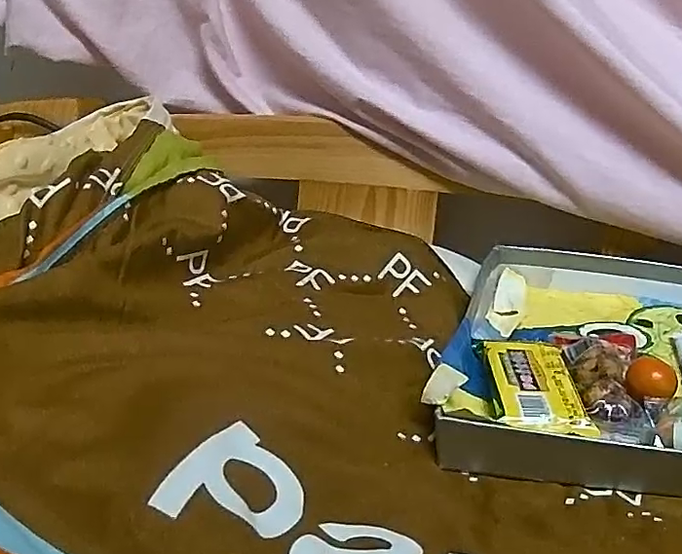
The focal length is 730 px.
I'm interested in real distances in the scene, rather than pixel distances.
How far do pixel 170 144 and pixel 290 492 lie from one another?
11.60 inches

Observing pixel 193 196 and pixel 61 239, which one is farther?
pixel 193 196

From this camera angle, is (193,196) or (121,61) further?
(121,61)

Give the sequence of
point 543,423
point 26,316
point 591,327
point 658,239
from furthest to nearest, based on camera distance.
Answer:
point 658,239
point 591,327
point 543,423
point 26,316

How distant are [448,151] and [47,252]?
0.321 metres

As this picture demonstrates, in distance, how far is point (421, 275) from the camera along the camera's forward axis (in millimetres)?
507

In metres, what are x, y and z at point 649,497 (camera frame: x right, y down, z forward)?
(0.163, 0.113, 0.343)

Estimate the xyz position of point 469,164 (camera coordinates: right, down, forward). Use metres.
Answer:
(0.099, -0.092, 0.567)

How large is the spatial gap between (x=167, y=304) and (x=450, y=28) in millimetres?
317

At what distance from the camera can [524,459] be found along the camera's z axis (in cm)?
35.8

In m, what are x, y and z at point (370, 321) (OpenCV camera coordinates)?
(0.019, 0.029, 0.461)

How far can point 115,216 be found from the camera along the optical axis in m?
0.418

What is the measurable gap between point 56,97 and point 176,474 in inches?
21.41

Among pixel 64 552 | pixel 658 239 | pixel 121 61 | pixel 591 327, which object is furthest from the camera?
pixel 121 61

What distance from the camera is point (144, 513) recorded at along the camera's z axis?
0.777ft

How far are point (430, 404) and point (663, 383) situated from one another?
0.150 m

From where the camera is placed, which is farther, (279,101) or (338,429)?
(279,101)

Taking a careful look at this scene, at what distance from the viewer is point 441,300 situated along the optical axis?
1.628 ft

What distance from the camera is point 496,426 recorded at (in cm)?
35.6

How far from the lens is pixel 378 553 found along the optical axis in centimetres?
26.1

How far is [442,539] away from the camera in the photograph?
27.9cm

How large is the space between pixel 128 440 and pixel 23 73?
22.40 inches

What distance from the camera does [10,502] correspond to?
22.9 cm
